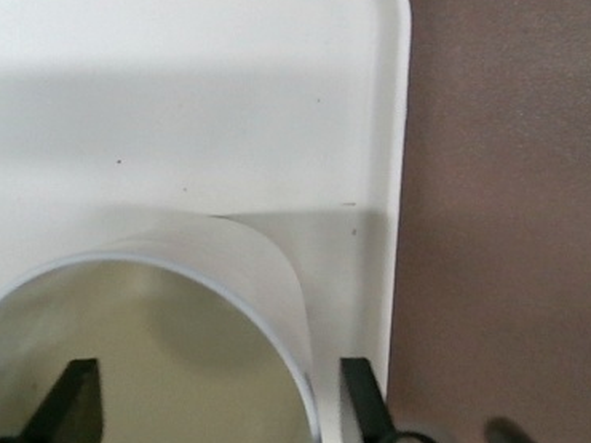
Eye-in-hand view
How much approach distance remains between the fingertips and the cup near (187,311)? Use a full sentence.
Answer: Counting only the direction the gripper points, the cup near (187,311) is ahead of the jaw tips by 3.3 cm.
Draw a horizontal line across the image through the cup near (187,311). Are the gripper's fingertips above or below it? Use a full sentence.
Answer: The gripper's fingertips appear below the cup near (187,311) in the image.
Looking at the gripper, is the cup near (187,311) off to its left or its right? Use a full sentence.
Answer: With respect to the fingers, the cup near (187,311) is located on the left.
